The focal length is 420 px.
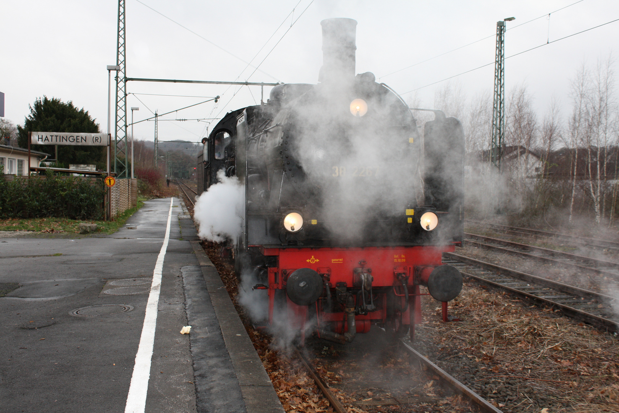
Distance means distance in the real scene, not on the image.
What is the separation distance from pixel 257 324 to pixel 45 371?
220 centimetres

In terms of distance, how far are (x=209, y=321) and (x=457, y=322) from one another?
303cm

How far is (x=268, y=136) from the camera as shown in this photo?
497cm

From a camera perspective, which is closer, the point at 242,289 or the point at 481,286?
the point at 242,289

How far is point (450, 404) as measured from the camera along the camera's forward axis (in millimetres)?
3389

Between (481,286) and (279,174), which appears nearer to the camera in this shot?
(279,174)

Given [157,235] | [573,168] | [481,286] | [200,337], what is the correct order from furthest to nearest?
[573,168]
[157,235]
[481,286]
[200,337]

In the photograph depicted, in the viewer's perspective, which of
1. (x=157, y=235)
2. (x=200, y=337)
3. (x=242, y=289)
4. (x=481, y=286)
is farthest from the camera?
(x=157, y=235)

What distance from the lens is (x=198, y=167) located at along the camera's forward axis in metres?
11.5

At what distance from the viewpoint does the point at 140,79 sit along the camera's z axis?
1498 cm

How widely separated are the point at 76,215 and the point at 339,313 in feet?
45.1

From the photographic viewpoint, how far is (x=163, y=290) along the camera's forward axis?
242 inches

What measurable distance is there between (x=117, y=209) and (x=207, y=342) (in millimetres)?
14483

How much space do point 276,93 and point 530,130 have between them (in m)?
16.4

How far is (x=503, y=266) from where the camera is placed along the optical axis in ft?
28.0

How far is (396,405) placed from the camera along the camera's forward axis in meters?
3.38

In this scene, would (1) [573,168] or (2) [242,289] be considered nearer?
(2) [242,289]

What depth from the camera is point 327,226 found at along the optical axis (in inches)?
162

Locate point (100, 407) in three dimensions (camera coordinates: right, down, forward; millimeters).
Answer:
(-1463, 1406, 2922)

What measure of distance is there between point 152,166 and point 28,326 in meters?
41.5

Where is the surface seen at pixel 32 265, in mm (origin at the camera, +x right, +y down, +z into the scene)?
(-5174, 1095, 7801)

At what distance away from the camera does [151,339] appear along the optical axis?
4.20 metres

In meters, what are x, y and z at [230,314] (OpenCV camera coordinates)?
(-0.95, 1.31, 5.04)
